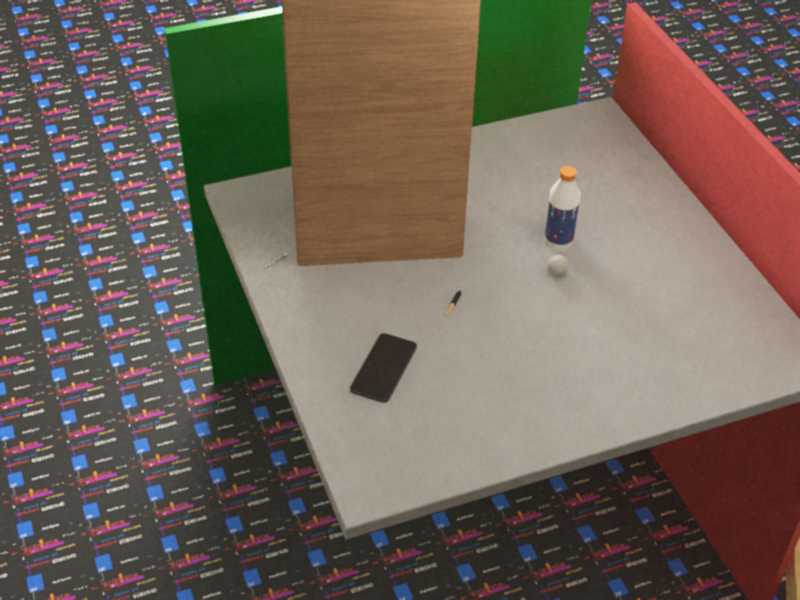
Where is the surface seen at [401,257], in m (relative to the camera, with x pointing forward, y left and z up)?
(2.342, -0.003, 0.081)

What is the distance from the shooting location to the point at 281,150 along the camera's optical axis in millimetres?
2717

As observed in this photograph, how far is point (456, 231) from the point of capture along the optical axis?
230.9 cm

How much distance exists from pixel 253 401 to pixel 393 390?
1.080 m

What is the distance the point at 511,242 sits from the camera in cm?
238.9

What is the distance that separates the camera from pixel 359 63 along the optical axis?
2.027 meters

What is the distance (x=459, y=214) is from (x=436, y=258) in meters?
0.115

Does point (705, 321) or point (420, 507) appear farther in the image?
point (705, 321)

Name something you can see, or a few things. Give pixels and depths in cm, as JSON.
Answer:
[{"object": "bottle", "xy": [562, 211], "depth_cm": 230.5}]

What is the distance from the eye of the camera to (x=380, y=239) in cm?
230.4

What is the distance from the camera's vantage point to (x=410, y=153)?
2168 mm

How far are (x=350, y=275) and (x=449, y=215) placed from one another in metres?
0.220

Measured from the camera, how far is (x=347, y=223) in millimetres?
2269

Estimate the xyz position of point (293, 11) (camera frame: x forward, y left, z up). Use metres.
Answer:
(1.947, 0.169, 0.459)

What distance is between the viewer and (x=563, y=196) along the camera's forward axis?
228.6 cm

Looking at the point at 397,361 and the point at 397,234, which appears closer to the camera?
the point at 397,361

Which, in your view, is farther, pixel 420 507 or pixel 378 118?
pixel 378 118

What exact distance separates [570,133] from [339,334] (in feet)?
2.537
